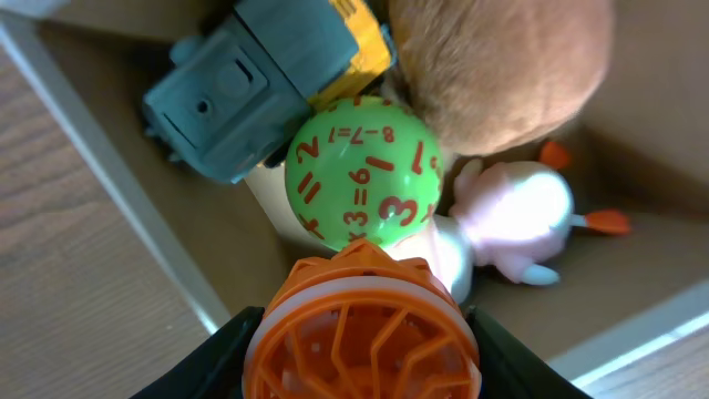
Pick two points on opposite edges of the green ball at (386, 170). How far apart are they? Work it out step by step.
True size ~ 5.8 cm
Opposite edges: (286, 177), (441, 167)
Size in the image = sqrt((441 - 286)**2 + (177 - 167)**2) = 155 px
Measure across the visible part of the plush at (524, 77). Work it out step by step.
True size ~ 7.8 cm
Opposite edges: (388, 77), (602, 77)
Size in the image = 602 - 388 = 214 px
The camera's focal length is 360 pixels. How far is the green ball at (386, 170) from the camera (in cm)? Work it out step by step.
Depth = focal length * true size / size in the image = 360 * 5.8 / 155 = 13.5 cm
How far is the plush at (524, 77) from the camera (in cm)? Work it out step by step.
Depth = focal length * true size / size in the image = 360 * 7.8 / 214 = 13.1 cm
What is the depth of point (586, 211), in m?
0.192
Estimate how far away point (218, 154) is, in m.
0.137
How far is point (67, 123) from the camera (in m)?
0.103
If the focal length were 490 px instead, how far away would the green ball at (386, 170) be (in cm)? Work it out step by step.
Depth = focal length * true size / size in the image = 490 * 5.8 / 155 = 18.3 cm
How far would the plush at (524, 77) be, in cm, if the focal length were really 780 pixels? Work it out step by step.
Depth = focal length * true size / size in the image = 780 * 7.8 / 214 = 28.4 cm
